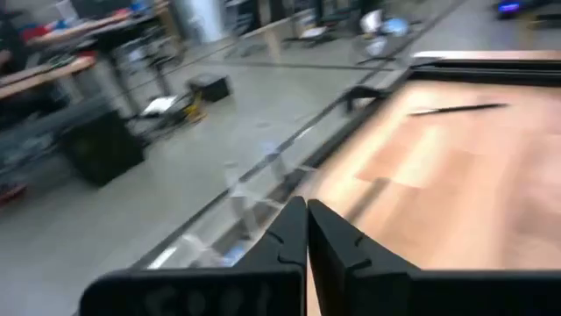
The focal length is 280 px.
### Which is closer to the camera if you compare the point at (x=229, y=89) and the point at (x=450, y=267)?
the point at (x=450, y=267)

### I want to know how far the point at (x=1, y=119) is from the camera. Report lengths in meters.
2.02m

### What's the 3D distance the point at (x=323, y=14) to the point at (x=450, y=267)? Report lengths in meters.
4.55m

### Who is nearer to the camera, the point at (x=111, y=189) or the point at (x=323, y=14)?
the point at (x=111, y=189)

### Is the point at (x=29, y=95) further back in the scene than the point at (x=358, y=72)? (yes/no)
no

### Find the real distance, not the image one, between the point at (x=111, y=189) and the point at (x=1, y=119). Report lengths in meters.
0.90m

